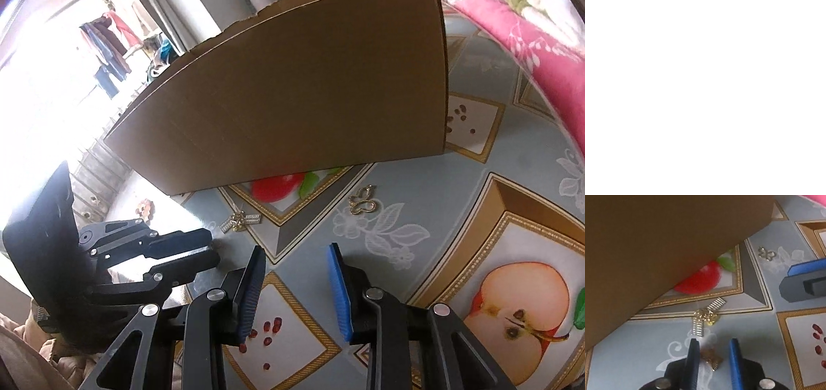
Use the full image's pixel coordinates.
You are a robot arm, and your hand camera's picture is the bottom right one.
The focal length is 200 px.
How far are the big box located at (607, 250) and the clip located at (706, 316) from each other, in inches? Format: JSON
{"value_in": 3.2}
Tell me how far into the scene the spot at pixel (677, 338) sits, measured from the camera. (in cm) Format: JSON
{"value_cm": 13.3}
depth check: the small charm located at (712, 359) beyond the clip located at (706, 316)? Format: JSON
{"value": false}
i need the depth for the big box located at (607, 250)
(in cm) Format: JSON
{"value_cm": 9.6}
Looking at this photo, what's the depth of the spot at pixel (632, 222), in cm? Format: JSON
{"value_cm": 9.8}
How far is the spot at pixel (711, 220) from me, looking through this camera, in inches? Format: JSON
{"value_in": 5.7}
